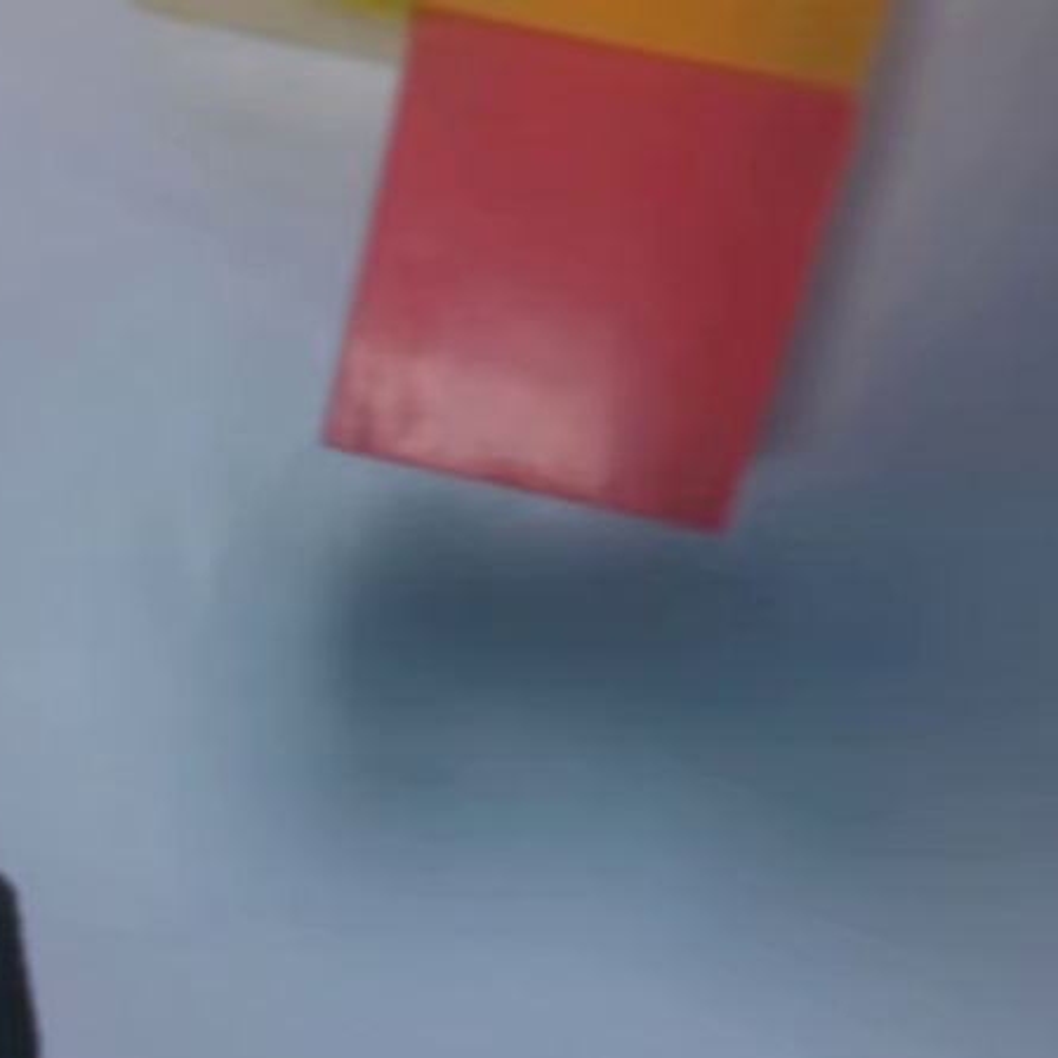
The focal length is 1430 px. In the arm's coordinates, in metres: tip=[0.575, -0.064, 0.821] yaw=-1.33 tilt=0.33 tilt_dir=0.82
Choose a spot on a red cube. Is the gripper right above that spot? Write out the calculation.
Red cube: at (590, 260)
Spot straight below the gripper: (588, 750)
Offset right in the picture ≈ 0.003 m
Offset up in the picture ≈ 0.057 m
Picture right, in the arm's axes = (cos(yaw), sin(yaw)) = (cos(-1.33), sin(-1.33)) = (0.238, -0.971)
Picture up, in the arm's axes = (-sin(yaw), cos(yaw)) = (0.971, 0.238)
Move = offset right × picture right + offset up × picture up = 0.003 × (0.238, -0.971) + 0.057 × (0.971, 0.238) = (0.056, 0.011) m
New position = tip + move = (0.575, -0.064) + (0.056, 0.011) = (0.631, -0.053) m
Distance to move = √(0.056² + 0.011²) = 0.057 m
Lined up (within 0.02 m)? 0.057 ≥ 0.02, so no
